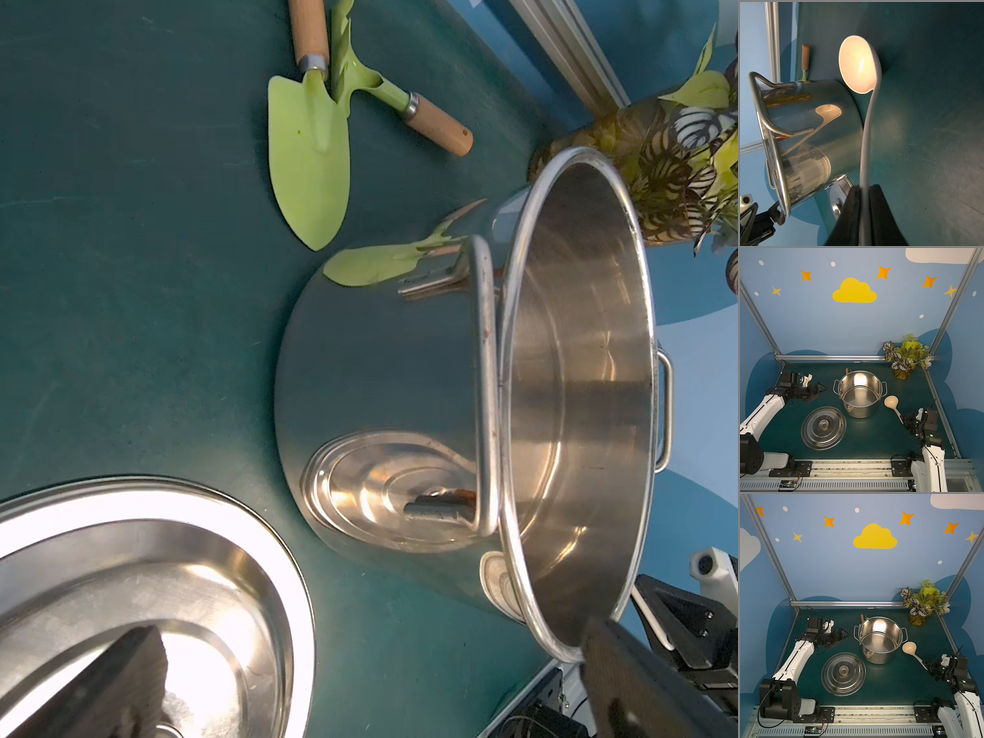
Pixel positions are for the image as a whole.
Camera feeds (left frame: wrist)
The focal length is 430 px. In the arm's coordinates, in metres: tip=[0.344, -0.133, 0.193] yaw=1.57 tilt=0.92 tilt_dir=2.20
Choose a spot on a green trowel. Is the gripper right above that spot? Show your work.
Green trowel: at (309, 158)
Where the gripper would land: (119, 478)
Gap right in the image ≈ 0.112 m
Gap up in the image ≈ 0.188 m
Image right, in the arm's axes = (cos(yaw), sin(yaw)) = (cos(1.57), sin(1.57)) = (0.001, 1.000)
Image up, in the arm's axes = (-sin(yaw), cos(yaw)) = (-1.000, 0.001)
Move = gap right × image right + gap up × image up = 0.112 × (0.001, 1.000) + 0.188 × (-1.000, 0.001) = (-0.188, 0.112) m
Goal = tip + move = (0.344, -0.133) + (-0.188, 0.112) = (0.156, -0.021) m
Length of the move = √((-0.188)² + 0.112²) = 0.219 m
Lined up (within 0.02 m)? 0.219 ≥ 0.02, so no
